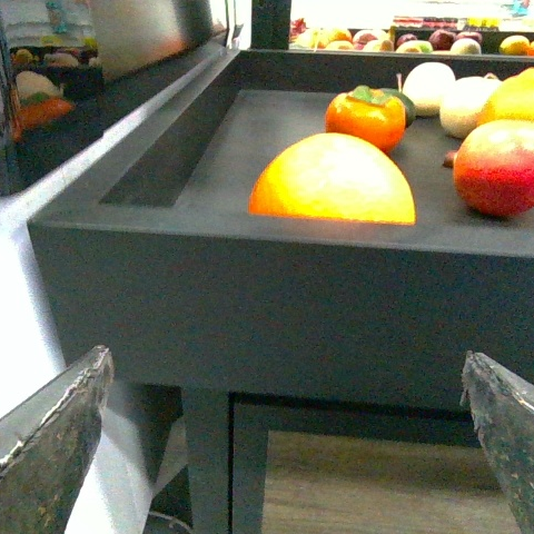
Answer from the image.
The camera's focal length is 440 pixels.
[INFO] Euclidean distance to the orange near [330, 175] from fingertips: 15.2 centimetres
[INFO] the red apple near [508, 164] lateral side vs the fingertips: right
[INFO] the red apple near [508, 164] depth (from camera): 32.0 centimetres
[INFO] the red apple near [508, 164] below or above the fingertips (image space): above
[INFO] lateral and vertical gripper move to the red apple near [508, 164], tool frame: 18.2 centimetres right, 2.3 centimetres down
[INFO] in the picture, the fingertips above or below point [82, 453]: above
